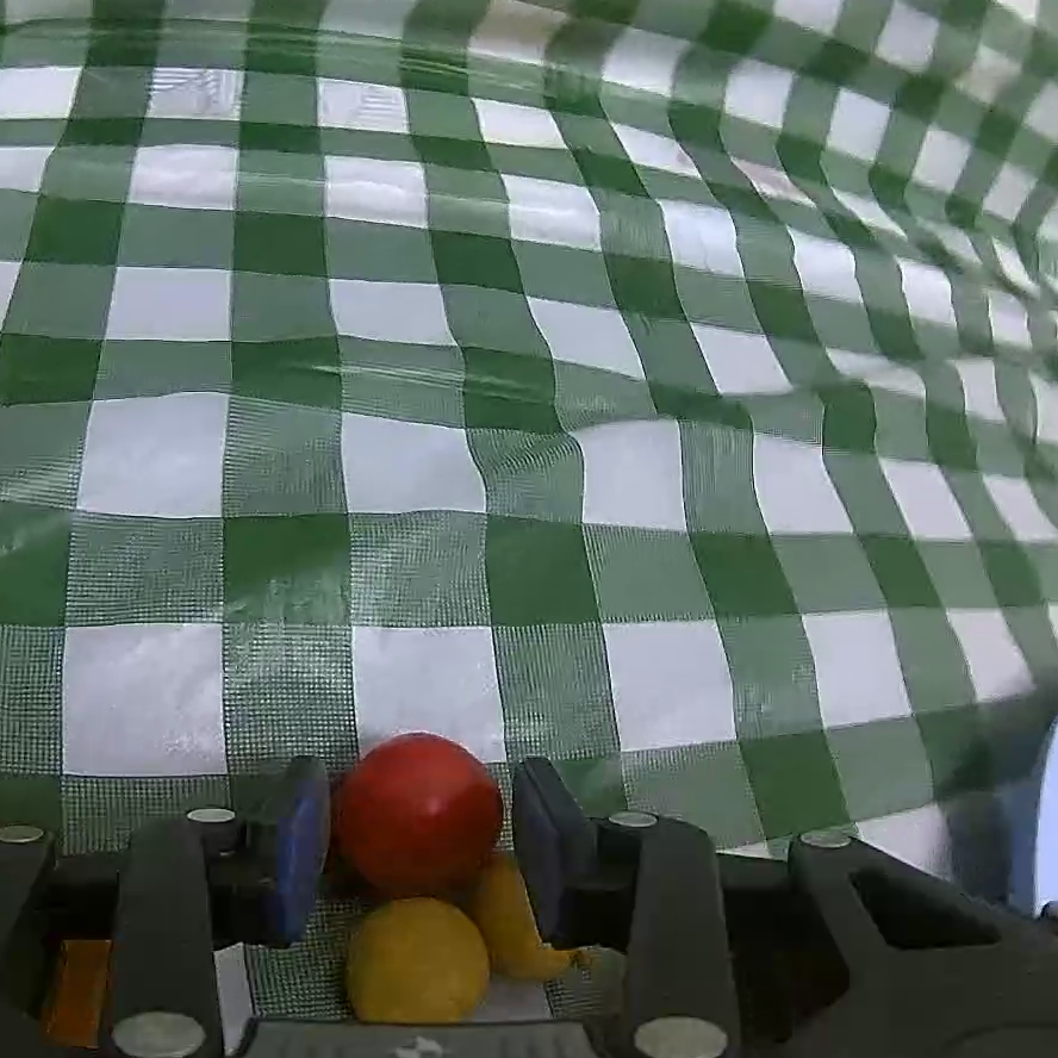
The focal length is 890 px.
* **the tomato @ (419,814) - width (cm):** 3.0
* **the tomato @ (419,814) depth value (cm):** 15.2
* **the green checked cloth z distance from camera (cm):** 28.9
